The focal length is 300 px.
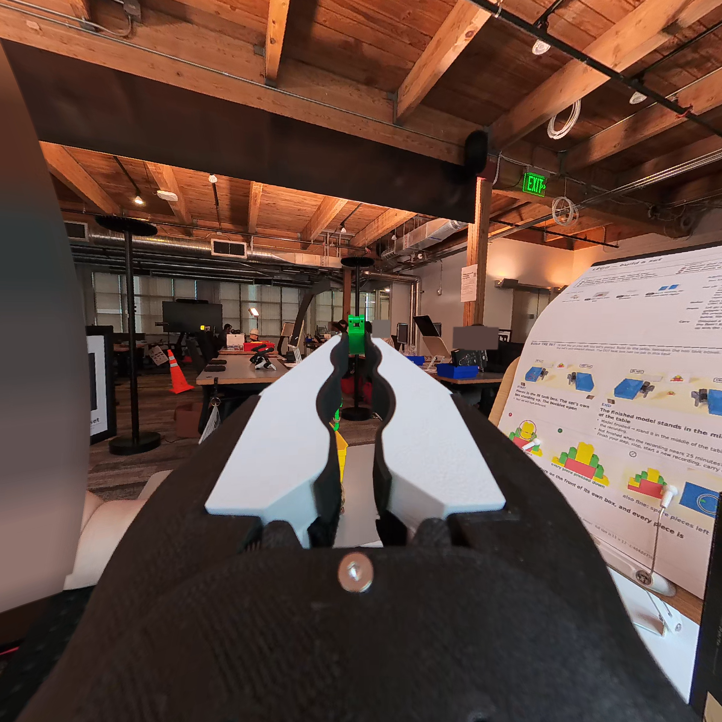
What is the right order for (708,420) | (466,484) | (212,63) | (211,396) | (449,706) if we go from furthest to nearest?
(212,63) → (211,396) → (708,420) → (466,484) → (449,706)

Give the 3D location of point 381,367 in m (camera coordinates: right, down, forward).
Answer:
(0.007, 0.002, 0.108)

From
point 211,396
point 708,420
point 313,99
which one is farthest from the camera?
point 313,99

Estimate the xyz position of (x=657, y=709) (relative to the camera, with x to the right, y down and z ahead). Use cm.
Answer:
(3.9, 4.6, 4.0)

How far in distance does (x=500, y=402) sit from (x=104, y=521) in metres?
0.629

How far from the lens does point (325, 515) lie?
0.077 m

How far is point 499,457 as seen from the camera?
74mm

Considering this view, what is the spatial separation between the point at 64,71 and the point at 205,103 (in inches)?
35.53

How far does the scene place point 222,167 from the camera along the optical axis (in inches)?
100.98

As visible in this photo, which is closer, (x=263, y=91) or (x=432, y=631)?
(x=432, y=631)

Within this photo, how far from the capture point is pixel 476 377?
255.1 cm

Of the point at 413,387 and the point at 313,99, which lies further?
the point at 313,99

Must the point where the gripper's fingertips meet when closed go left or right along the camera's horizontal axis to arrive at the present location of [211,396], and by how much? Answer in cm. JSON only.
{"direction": "left", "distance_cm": 102.7}

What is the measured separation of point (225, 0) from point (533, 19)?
2.304m

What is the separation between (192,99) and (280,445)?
3.464 m

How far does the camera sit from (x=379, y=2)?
221.2 centimetres

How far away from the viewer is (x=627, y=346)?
15.25 inches

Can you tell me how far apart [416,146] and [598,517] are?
12.368 ft

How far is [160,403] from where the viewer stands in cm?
426.4

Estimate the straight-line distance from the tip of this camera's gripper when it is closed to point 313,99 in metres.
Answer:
3.573

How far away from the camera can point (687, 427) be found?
12.24 inches

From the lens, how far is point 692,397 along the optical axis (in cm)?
31.5

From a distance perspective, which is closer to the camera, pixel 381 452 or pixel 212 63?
pixel 381 452

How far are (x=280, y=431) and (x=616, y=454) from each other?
43.6 cm

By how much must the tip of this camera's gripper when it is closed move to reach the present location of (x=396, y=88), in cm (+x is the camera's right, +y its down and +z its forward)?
(35.1, -265.8, 282.1)

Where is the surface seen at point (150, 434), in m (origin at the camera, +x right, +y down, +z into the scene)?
(-1.963, 0.690, 2.831)

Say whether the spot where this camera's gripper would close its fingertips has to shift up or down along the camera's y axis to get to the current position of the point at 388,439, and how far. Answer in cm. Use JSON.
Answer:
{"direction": "down", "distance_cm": 3.4}
